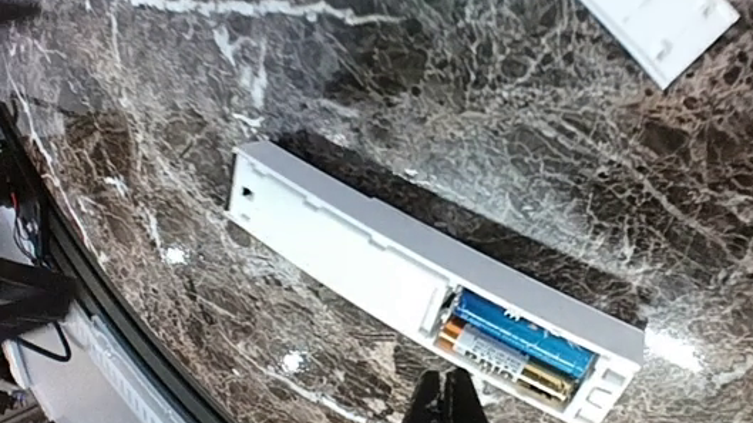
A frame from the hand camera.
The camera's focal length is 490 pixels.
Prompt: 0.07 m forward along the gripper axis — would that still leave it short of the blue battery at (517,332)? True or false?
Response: false

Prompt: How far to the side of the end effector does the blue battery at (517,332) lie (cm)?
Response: With respect to the gripper tips, the lateral displacement of the blue battery at (517,332) is 2 cm to the right.

